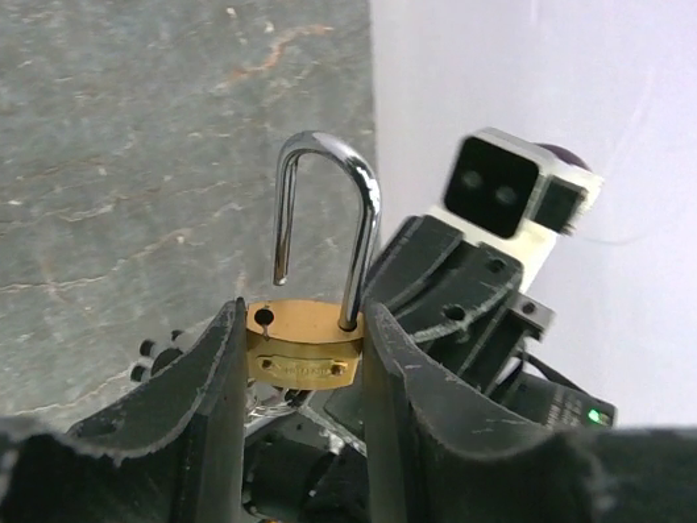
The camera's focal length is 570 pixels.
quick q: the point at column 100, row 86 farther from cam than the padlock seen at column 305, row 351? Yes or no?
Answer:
Yes.
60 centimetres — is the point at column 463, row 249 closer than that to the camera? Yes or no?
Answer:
Yes.
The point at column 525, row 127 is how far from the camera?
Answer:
61.9 centimetres.
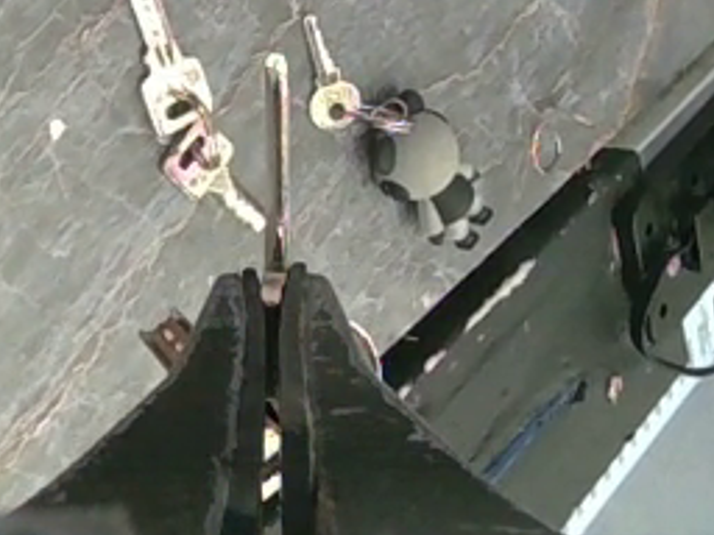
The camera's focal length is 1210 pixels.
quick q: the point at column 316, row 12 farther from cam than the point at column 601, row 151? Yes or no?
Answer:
No.
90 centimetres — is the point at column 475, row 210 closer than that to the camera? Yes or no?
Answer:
Yes.
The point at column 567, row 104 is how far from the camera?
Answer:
44.4 centimetres.
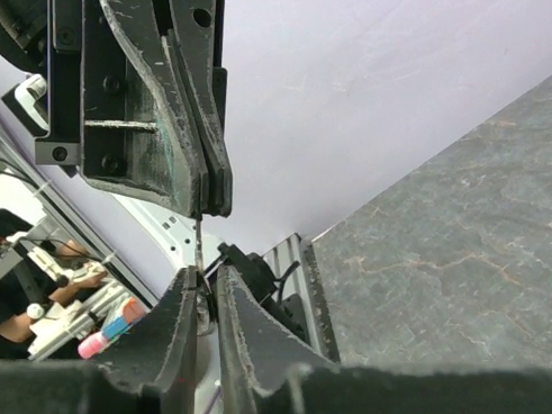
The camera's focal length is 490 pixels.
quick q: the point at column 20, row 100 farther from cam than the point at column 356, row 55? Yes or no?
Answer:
No.
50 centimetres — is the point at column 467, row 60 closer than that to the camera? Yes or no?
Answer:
No.
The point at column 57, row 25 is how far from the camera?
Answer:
17.6 centimetres.
